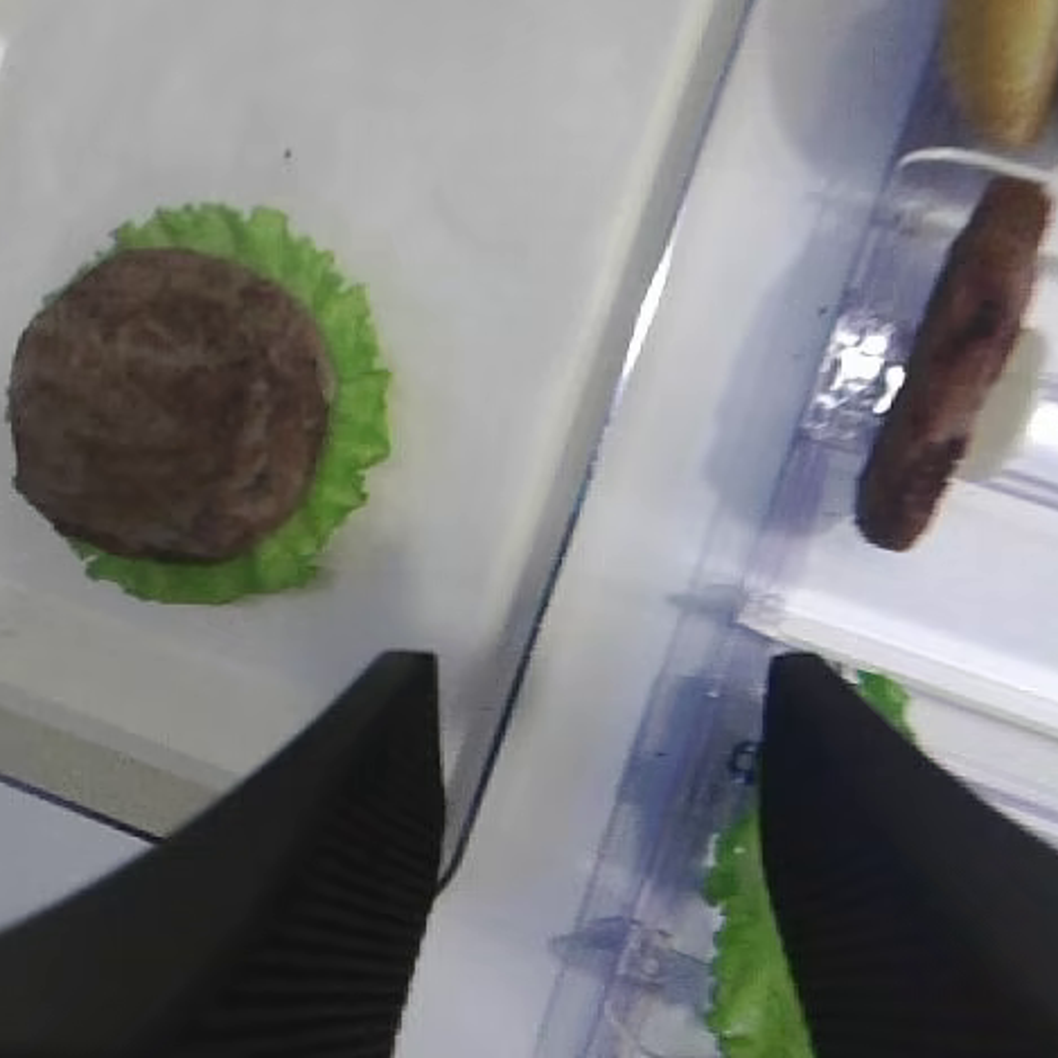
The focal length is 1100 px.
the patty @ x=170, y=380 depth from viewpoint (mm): 309
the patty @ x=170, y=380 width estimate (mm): 90
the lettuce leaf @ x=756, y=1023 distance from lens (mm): 286
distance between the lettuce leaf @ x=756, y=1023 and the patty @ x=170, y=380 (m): 0.233
